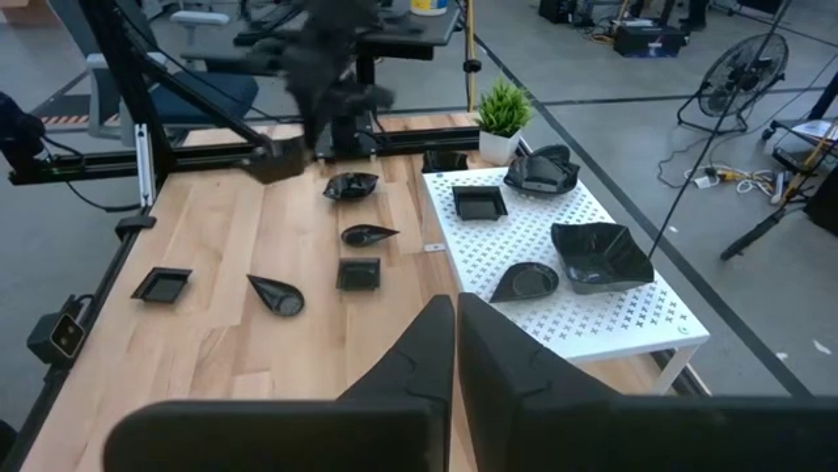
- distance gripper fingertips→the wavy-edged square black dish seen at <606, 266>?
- About 37.2 cm
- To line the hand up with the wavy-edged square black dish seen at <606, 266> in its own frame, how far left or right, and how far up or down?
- Right by 18.3 cm, down by 12.3 cm
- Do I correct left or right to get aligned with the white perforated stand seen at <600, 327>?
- Right
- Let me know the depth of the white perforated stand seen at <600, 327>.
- About 40.7 cm
